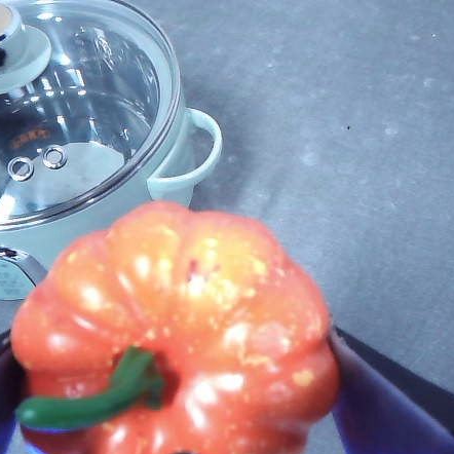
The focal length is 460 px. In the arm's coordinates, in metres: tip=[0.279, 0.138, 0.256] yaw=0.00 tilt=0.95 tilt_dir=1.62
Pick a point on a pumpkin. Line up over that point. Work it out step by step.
Pumpkin: pixel (179, 360)
Spot straight below the gripper: (176, 334)
Offset right in the picture: about 0.002 m
Offset up in the picture: about -0.017 m
Picture right, in the arm's axes = (cos(yaw), sin(yaw)) = (cos(0.00), sin(0.00)) = (1.000, 0.000)
Picture up, in the arm's axes = (-sin(yaw), cos(yaw)) = (0.000, 1.000)
Move = offset right * picture right + offset up * picture up = 0.002 * (1.000, 0.000) + (-0.017) * (0.000, 1.000) = (0.002, -0.017) m
New position = tip + move = (0.279, 0.138) + (0.002, -0.017) = (0.281, 0.121) m
Length of the move = sqrt(0.002^2 + (-0.017)^2) = 0.017 m
Lined up before the move (within 0.02 m)? 0.017 < 0.02, so yes
